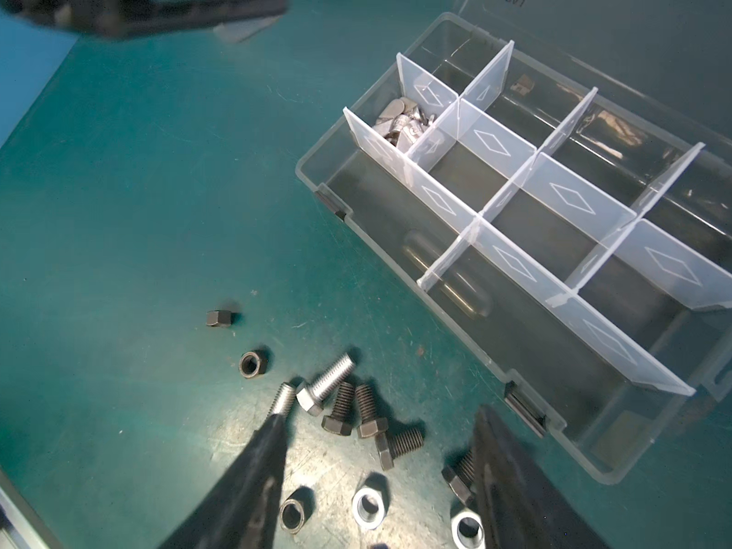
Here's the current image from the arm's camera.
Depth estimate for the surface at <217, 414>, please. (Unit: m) 0.280 meters
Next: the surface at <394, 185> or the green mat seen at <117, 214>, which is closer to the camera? the surface at <394, 185>
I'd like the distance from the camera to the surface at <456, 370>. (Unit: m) 0.247 meters
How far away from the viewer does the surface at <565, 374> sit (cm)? 23.1 centimeters
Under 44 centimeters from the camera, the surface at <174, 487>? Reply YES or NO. YES
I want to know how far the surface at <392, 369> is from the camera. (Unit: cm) 25.7 centimeters
